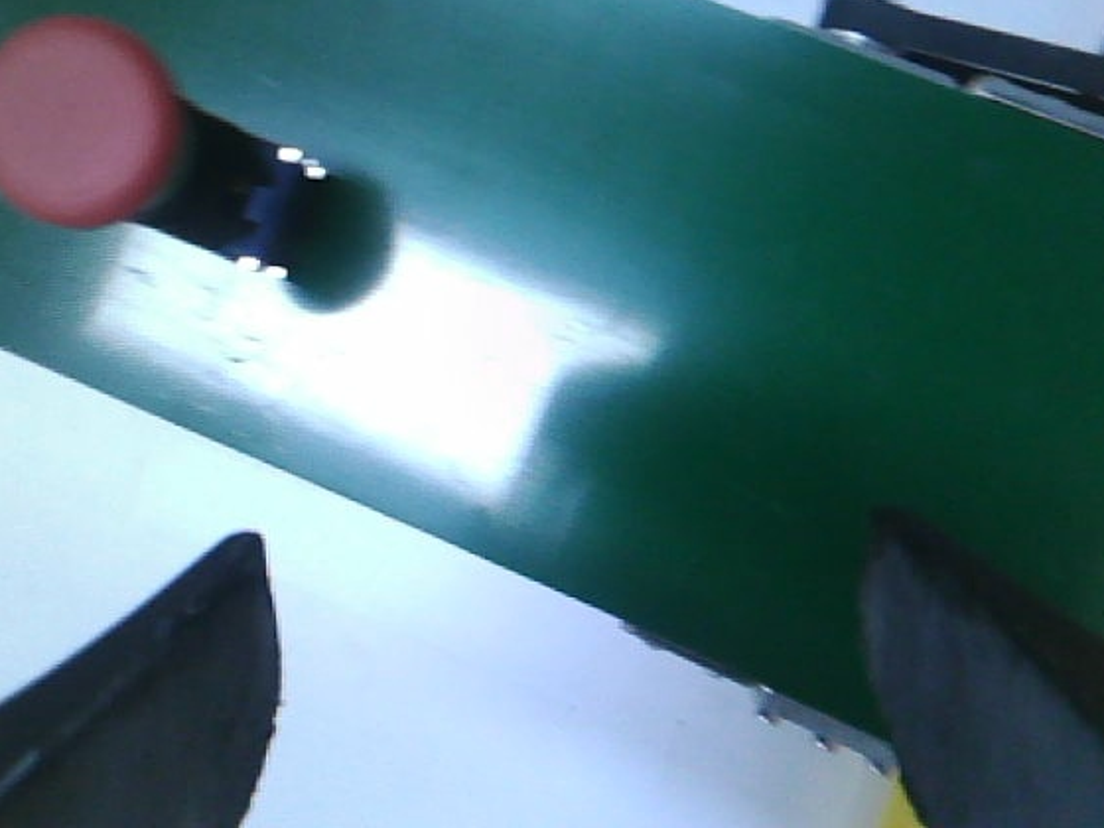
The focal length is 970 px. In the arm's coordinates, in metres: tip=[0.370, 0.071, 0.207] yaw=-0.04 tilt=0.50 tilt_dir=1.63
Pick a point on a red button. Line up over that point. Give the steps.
Red button: pixel (77, 117)
Going straight down, the gripper lands at: (606, 530)
Error right in the picture ≈ -0.078 m
Error up in the picture ≈ 0.071 m
Picture right, in the arm's axes = (cos(yaw), sin(yaw)) = (cos(-0.04), sin(-0.04)) = (0.999, -0.040)
Picture up, in the arm's axes = (-sin(yaw), cos(yaw)) = (0.040, 0.999)
Move = error right · picture right + error up · picture up = -0.078 · (0.999, -0.040) + 0.071 · (0.040, 0.999) = (-0.075, 0.074) m
Goal = tip + move = (0.370, 0.071) + (-0.075, 0.074) = (0.295, 0.145) m
Length of the move = √((-0.075)² + 0.074²) = 0.105 m
Lined up to begin with (within 0.02 m)? 0.105 ≥ 0.02, so no
